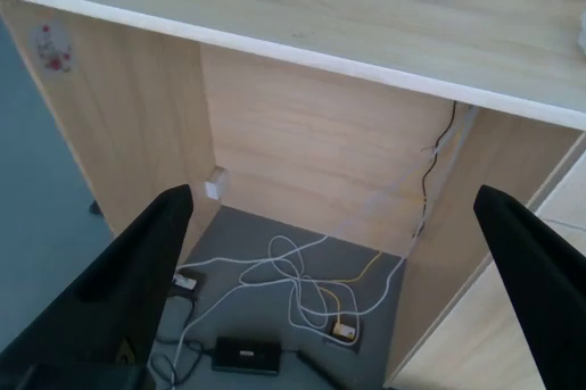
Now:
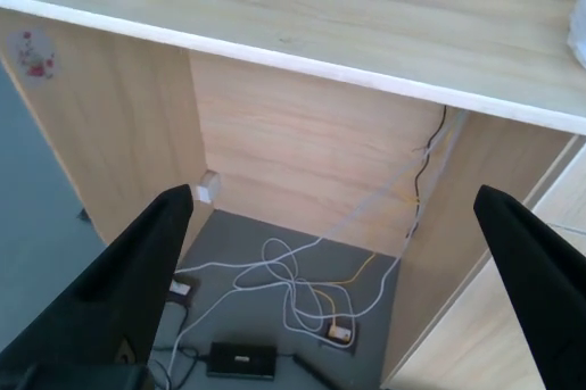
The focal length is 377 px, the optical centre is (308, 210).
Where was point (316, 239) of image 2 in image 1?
[322, 237]
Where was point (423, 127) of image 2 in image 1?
[433, 126]
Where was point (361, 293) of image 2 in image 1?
[366, 292]
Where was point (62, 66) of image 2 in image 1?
[78, 59]
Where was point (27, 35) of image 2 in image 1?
[46, 29]
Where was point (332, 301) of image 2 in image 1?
[337, 299]
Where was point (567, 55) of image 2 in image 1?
[578, 54]
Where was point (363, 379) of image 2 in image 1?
[367, 377]
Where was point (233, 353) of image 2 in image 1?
[238, 347]
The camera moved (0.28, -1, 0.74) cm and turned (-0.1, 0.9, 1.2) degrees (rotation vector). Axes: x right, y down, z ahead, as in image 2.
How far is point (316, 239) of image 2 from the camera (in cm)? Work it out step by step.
Match in image 1: (322, 237)
Lens distortion: small
With the camera's turn undone = (322, 237) rotated by (0.1, -0.9, -1.2) degrees = (317, 236)
Parallax in y = 236 − 239 = -3 px, too small to triangulate
Estimated depth ≈ 141.6 cm
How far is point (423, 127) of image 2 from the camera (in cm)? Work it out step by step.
Match in image 1: (433, 126)
Lens distortion: small
With the camera's turn undone = (433, 126) rotated by (0.1, -0.9, -1.2) degrees = (425, 123)
Parallax in y = 123 − 127 = -4 px, too small to triangulate
Estimated depth ≈ 97.3 cm
